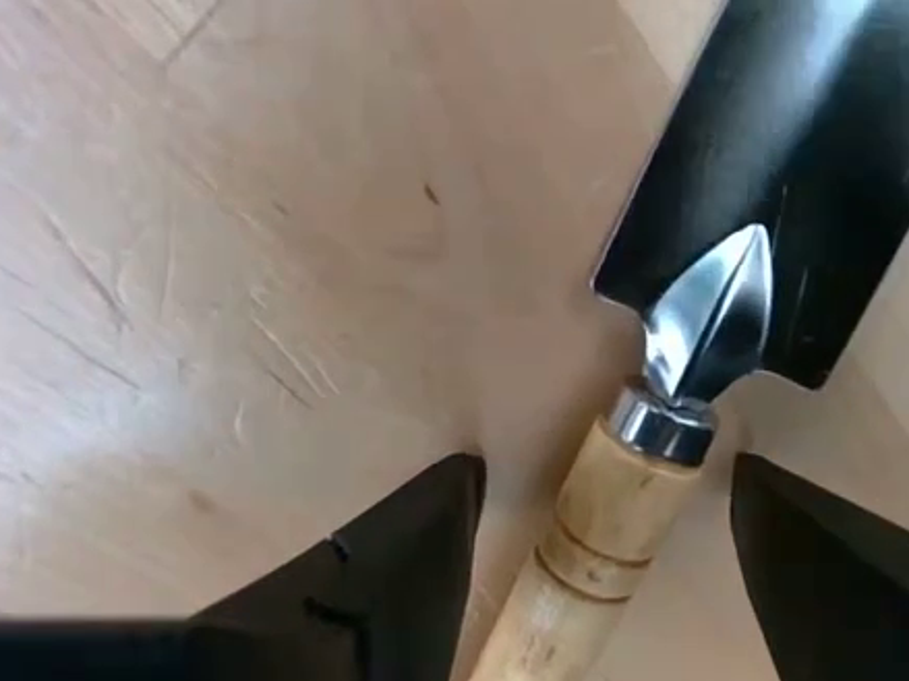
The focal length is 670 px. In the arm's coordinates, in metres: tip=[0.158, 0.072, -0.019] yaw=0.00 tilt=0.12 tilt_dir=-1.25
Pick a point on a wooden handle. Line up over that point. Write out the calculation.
Wooden handle: pixel (580, 580)
Going straight down, the gripper lands at: (610, 483)
Error right in the image ≈ -0.006 m
Error up in the image ≈ -0.003 m
Image right, in the arm's axes = (cos(yaw), sin(yaw)) = (cos(0.00), sin(0.00)) = (1.000, 0.000)
Image up, in the arm's axes = (-sin(yaw), cos(yaw)) = (0.000, 1.000)
Move = error right × image right + error up × image up = -0.006 × (1.000, 0.000) + (-0.003) × (0.000, 1.000) = (-0.006, -0.003) m
Goal = tip + move = (0.158, 0.072) + (-0.006, -0.003) = (0.152, 0.069) m
Distance to move = √((-0.006)² + (-0.003)²) = 0.007 m
Lined up already (within 0.02 m)? 0.007 < 0.02, so yes
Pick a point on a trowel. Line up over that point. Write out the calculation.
Trowel: pixel (796, 187)
Going straight down, the gripper lands at: (610, 483)
Error right in the image ≈ 0.019 m
Error up in the image ≈ 0.050 m
Image right, in the arm's axes = (cos(yaw), sin(yaw)) = (cos(0.00), sin(0.00)) = (1.000, 0.000)
Image up, in the arm's axes = (-sin(yaw), cos(yaw)) = (0.000, 1.000)
Move = error right × image right + error up × image up = 0.019 × (1.000, 0.000) + 0.050 × (0.000, 1.000) = (0.019, 0.050) m
Goal = tip + move = (0.158, 0.072) + (0.019, 0.050) = (0.177, 0.122) m
Distance to move = √(0.019² + 0.050²) = 0.053 m
Lined up already (within 0.02 m)? 0.053 ≥ 0.02, so no
